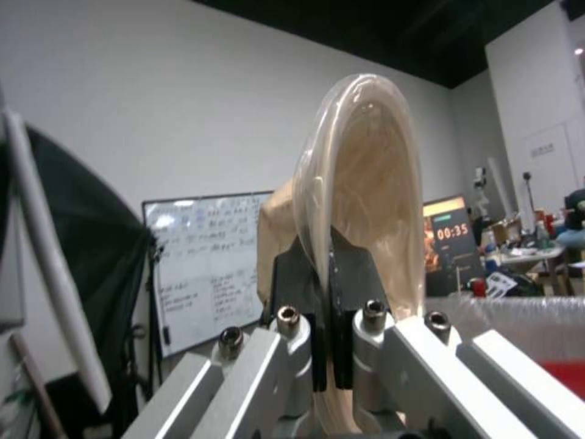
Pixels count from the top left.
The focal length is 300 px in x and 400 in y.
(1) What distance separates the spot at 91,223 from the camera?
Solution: I'd say 38.7 inches.
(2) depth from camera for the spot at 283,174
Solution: It's about 110.6 inches away.
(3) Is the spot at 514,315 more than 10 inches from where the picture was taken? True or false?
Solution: true
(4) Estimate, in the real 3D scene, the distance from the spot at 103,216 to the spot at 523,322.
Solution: It's about 45.8 inches.
